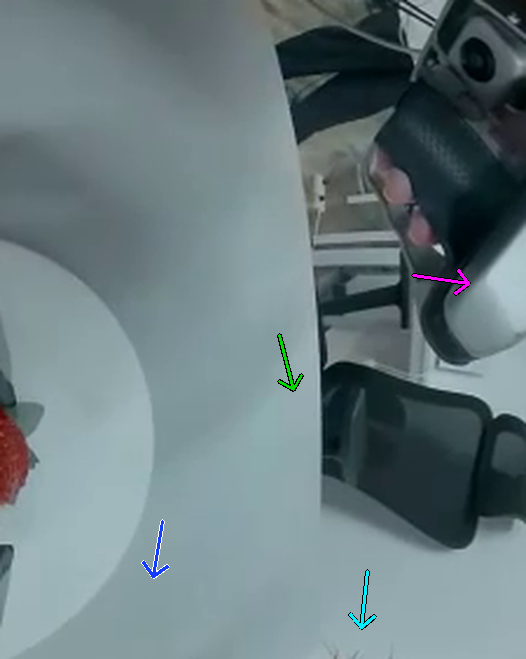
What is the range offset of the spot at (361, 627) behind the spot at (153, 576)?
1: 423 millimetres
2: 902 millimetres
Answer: 1
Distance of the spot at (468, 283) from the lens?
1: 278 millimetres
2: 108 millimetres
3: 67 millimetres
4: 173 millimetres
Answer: 2
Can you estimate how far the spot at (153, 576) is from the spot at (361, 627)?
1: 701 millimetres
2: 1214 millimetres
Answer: 1
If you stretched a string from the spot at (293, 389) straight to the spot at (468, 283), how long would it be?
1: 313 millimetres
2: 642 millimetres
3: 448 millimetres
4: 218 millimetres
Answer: 4
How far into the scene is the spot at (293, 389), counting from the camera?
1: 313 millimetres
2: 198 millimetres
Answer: 1
